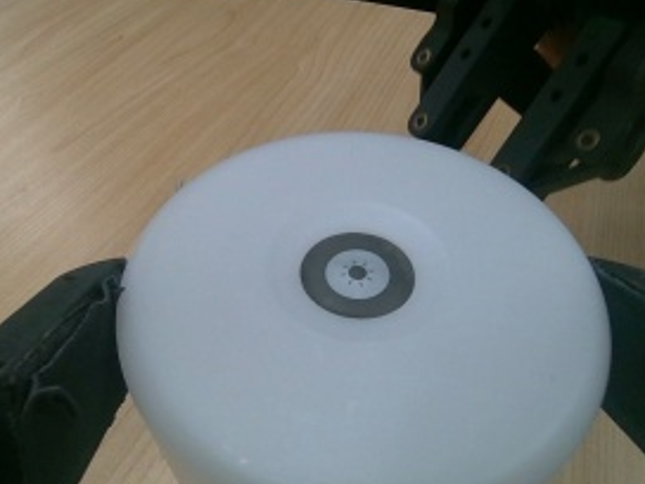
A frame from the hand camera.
Is the spot at pixel column 205, row 470 more than 80 mm from where the picture was taken?
A: No B: Yes
Answer: A
farther from camera: the spot at pixel column 110, row 81 than the spot at pixel column 164, row 432?
A: No B: Yes
Answer: B
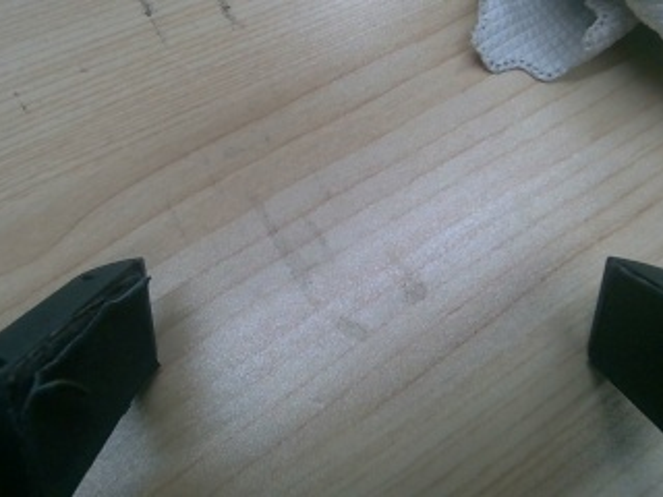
Is the spot at pixel column 166, row 375 more than 140 mm from where the picture was taken?
A: No B: Yes
Answer: A
farther from camera: the spot at pixel column 558, row 471 than the spot at pixel column 514, row 85?
A: Yes B: No
Answer: B
